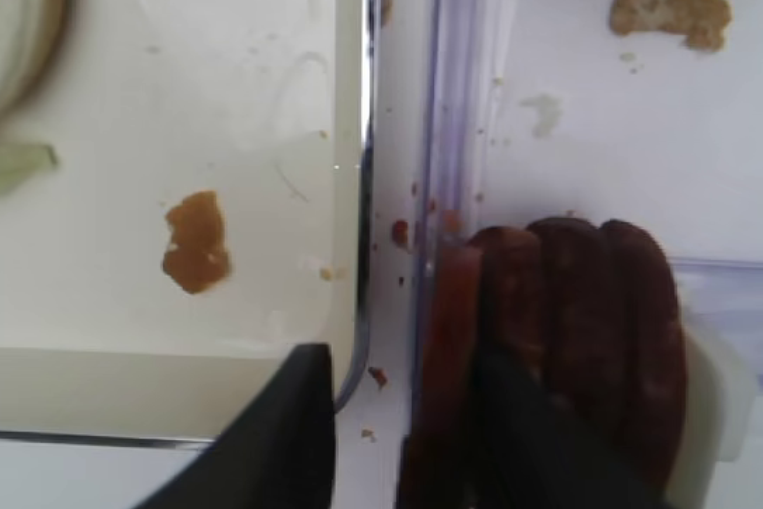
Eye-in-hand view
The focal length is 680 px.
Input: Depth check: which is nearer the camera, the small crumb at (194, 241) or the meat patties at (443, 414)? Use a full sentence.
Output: Between the small crumb at (194, 241) and the meat patties at (443, 414), the one closer to the camera is the meat patties.
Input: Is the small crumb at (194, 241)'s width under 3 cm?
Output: Yes.
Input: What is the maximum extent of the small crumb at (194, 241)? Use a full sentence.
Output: Measured along its longest side, the small crumb at (194, 241) is about 1.0 in.
